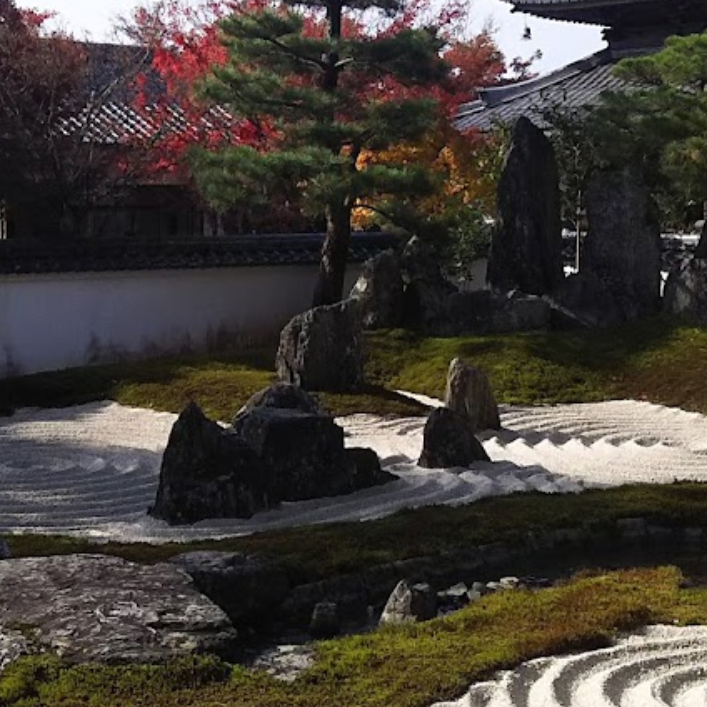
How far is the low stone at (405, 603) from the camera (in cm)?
843.8
